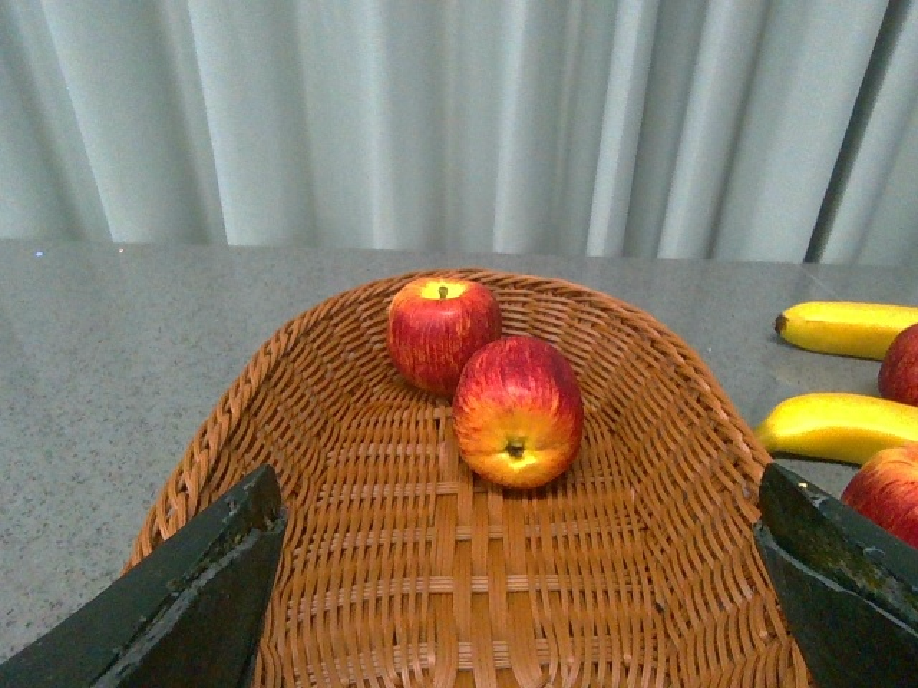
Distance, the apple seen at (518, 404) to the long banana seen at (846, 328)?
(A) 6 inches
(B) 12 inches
(B)
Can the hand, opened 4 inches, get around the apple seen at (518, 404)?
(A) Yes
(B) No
(A)
